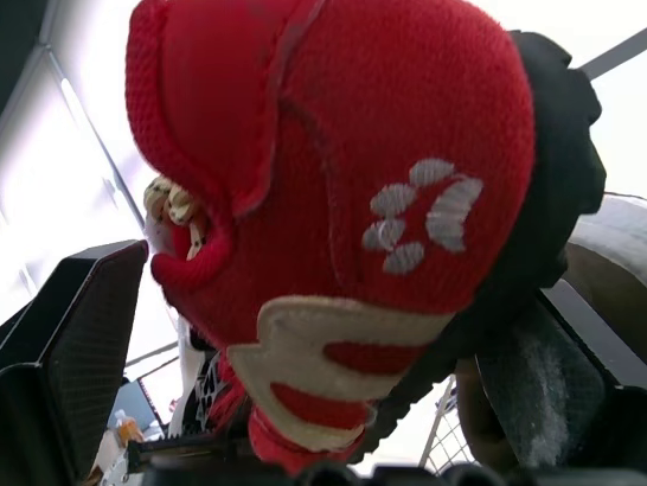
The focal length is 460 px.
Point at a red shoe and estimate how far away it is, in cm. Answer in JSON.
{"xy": [384, 154], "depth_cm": 5.6}
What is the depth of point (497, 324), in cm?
7.7
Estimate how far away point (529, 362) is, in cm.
7.4
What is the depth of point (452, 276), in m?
0.062
